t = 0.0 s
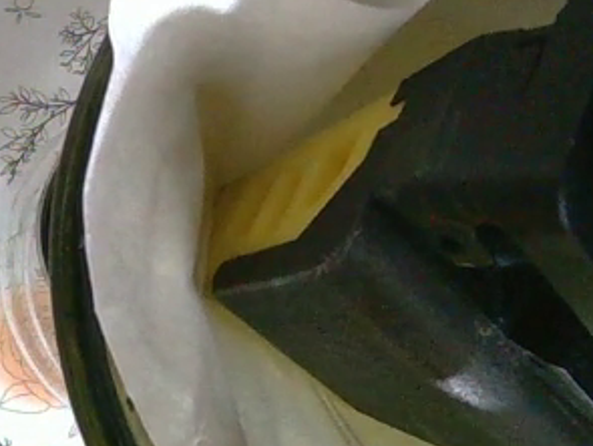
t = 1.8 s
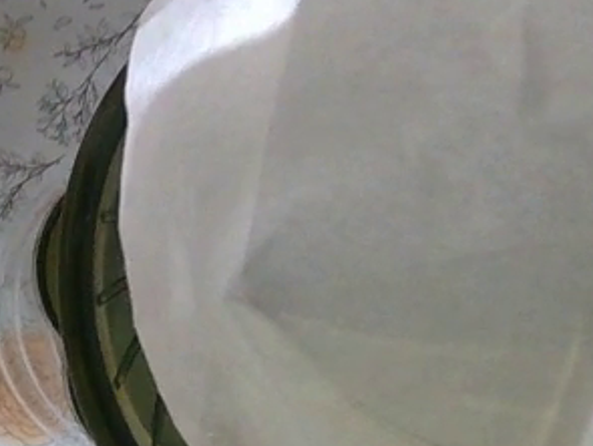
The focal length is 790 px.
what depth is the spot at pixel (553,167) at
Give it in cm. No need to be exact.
14 centimetres
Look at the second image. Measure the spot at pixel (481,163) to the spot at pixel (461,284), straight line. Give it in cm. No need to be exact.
2 centimetres
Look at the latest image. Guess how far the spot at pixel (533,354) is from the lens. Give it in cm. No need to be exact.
14 centimetres
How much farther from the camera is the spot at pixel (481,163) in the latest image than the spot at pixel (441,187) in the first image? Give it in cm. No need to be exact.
7 centimetres
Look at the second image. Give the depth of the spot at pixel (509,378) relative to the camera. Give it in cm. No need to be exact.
15 centimetres
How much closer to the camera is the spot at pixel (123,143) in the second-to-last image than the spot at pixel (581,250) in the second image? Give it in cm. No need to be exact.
7 centimetres
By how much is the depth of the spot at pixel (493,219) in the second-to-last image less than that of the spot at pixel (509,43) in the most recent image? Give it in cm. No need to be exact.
6 centimetres
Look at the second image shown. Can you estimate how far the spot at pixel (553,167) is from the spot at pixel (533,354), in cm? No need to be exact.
3 centimetres
